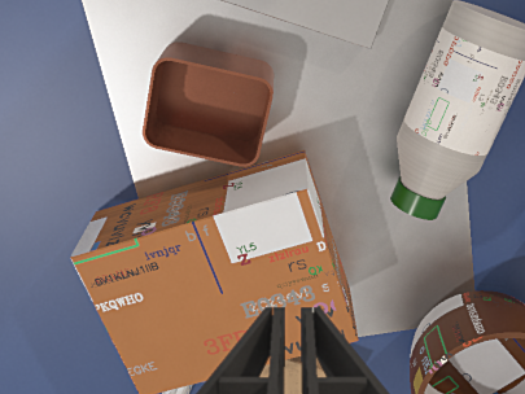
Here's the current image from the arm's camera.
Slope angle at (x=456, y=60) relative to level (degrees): 44
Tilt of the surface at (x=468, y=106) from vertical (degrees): 82
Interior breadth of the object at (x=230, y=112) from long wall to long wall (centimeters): 4.9
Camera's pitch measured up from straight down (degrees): 25
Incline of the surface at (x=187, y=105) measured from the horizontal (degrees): 0
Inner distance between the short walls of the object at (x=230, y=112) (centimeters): 6.2
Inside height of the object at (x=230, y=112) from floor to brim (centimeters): 3.7
